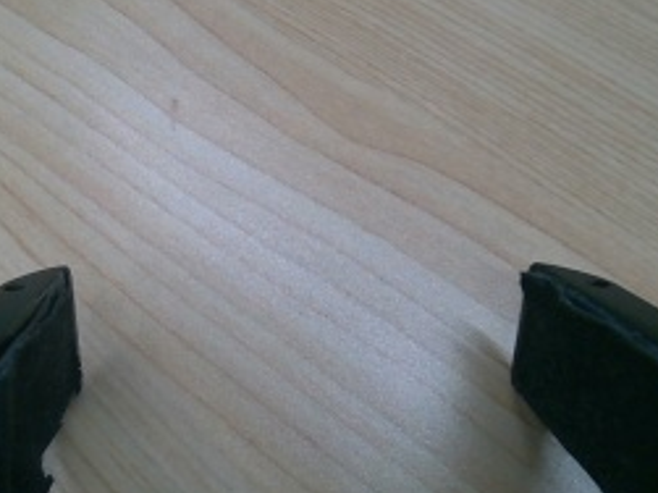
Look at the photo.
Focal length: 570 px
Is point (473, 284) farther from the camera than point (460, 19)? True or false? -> false
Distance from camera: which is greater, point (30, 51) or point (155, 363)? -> point (30, 51)
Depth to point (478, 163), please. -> around 13.9 centimetres
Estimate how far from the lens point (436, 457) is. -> around 10.4 centimetres
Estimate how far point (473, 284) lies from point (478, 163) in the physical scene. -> around 3.2 centimetres
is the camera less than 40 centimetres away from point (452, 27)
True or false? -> true
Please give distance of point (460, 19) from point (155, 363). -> around 12.4 centimetres
